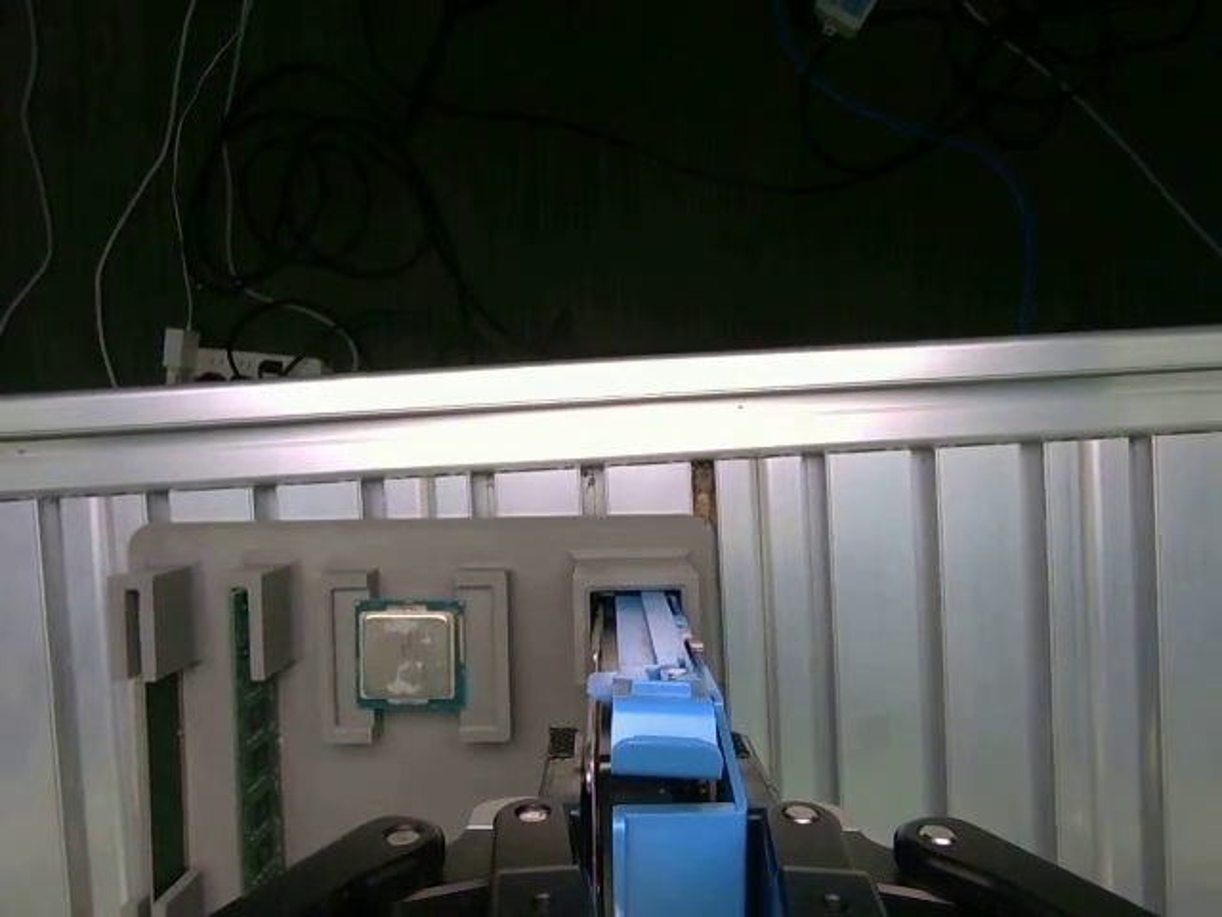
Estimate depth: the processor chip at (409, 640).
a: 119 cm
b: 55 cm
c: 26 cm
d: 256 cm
c: 26 cm

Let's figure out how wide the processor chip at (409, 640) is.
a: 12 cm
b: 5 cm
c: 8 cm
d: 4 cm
d: 4 cm

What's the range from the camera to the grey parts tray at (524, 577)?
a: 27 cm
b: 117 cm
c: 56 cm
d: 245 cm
a: 27 cm

